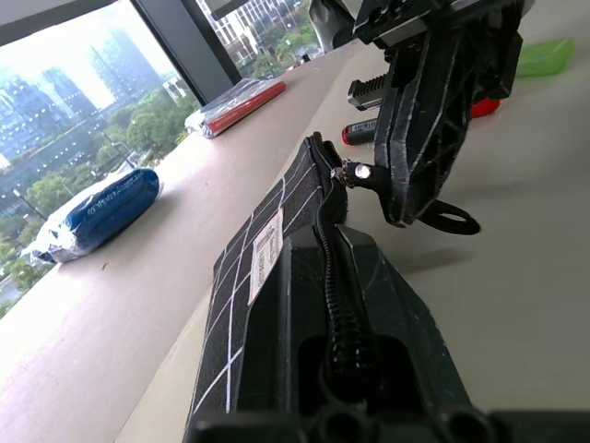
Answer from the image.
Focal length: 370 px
> depth from camera for pixel <64, 413>
Roughly is fine.
Depth: 23cm.
> depth from camera for pixel <341, 317>
Roughly is fine.
Depth: 7cm.
> depth from camera for pixel <499, 202>
Roughly is fine.
Depth: 19cm.
> depth from camera for pixel <330, 149>
Roughly is fine.
Depth: 17cm.
> depth from camera for pixel <568, 101>
Roughly is fine.
Depth: 22cm.
